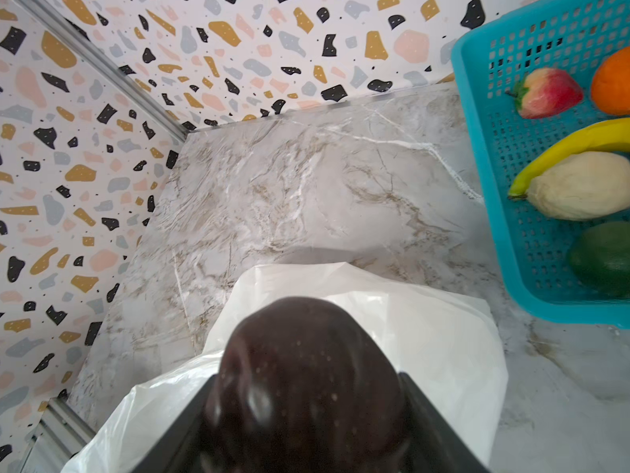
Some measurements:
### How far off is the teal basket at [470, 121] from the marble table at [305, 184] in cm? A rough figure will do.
29 centimetres

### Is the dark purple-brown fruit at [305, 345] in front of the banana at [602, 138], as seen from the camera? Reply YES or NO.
YES

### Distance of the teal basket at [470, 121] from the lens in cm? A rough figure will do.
31 centimetres

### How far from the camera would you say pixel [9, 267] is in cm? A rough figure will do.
55 centimetres

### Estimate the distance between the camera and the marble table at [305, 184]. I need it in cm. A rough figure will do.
53 centimetres

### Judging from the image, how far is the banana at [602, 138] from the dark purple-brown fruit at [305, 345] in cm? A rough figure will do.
43 centimetres

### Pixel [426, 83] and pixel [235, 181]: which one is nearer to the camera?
Pixel [426, 83]

